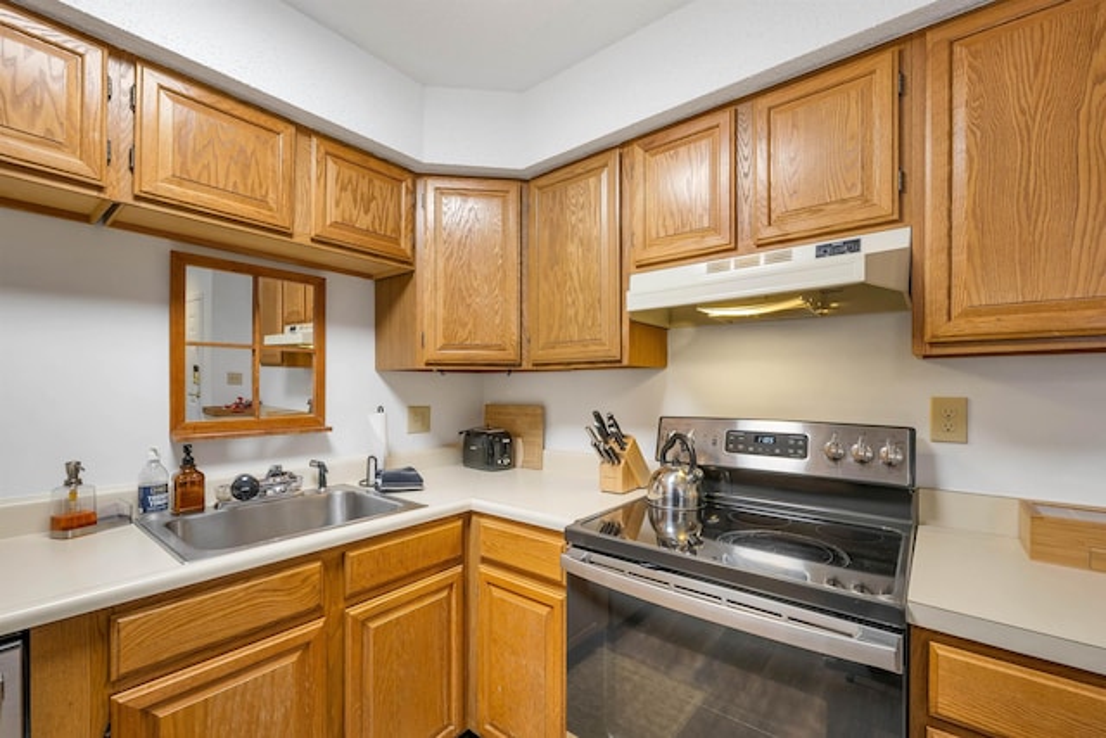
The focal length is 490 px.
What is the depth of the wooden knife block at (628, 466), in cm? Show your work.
Endpoints: (627, 435), (627, 493)
Real size ≈ 20.8 cm
Size in pixels = 493 - 435 = 58 px
Distance = focal length · real size / size in pixels = 490 · 20.8 / 58 = 175.7 cm
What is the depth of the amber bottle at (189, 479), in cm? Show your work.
Endpoints: (189, 443), (188, 514)
Real size ≈ 21.2 cm
Size in pixels = √((189 - 188)² + (514 - 443)²) = 71 px
Distance = focal length · real size / size in pixels = 490 · 21.2 / 71 = 146.3 cm
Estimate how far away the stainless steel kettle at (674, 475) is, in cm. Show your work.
Endpoints: (675, 431), (675, 510)
Real size ≈ 24.9 cm
Size in pixels = 510 - 431 = 79 px
Distance = focal length · real size / size in pixels = 490 · 24.9 / 79 = 154.4 cm
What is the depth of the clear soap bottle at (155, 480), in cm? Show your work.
Endpoints: (153, 447), (153, 514)
Real size ≈ 19.2 cm
Size in pixels = 514 - 447 = 67 px
Distance = focal length · real size / size in pixels = 490 · 19.2 / 67 = 140.4 cm
